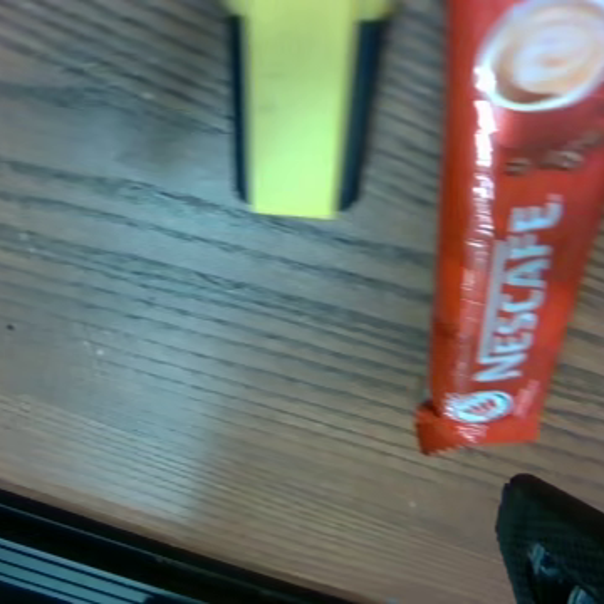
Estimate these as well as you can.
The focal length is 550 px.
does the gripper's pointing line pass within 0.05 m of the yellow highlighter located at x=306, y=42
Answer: nope
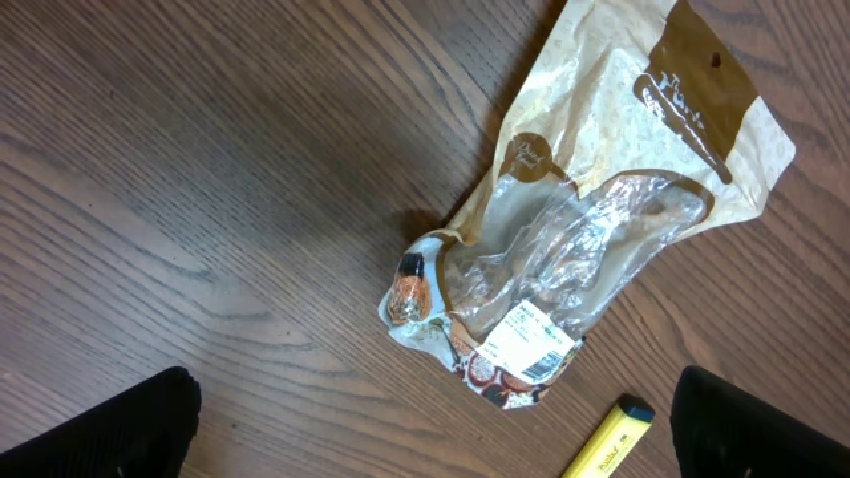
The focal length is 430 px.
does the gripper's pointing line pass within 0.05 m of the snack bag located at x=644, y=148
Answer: nope
